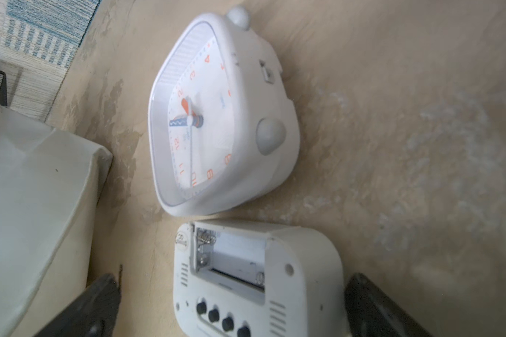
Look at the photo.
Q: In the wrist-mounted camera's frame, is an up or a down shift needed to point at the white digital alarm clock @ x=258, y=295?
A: down
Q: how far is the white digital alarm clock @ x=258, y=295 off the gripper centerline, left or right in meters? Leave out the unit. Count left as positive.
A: -0.011
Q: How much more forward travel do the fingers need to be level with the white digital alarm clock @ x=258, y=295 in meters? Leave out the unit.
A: 0.008
